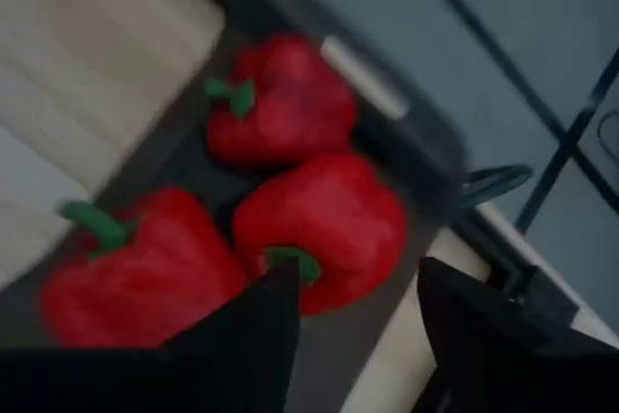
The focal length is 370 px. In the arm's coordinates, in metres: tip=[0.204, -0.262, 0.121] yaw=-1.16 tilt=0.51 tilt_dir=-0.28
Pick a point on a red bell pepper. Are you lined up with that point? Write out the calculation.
Red bell pepper: at (287, 119)
Where the gripper would land: (309, 255)
Error right in the image ≈ -0.006 m
Error up in the image ≈ 0.062 m
Image right, in the arm's axes = (cos(yaw), sin(yaw)) = (cos(-1.16), sin(-1.16)) = (0.399, -0.917)
Image up, in the arm's axes = (-sin(yaw), cos(yaw)) = (0.917, 0.399)
Move = error right * image right + error up * image up = -0.006 * (0.399, -0.917) + 0.062 * (0.917, 0.399) = (0.054, 0.030) m
Target = tip + move = (0.204, -0.262) + (0.054, 0.030) = (0.258, -0.232) m
Length of the move = sqrt(0.054^2 + 0.030^2) = 0.062 m
Lined up (within 0.02 m)? 0.062 >= 0.02, so no
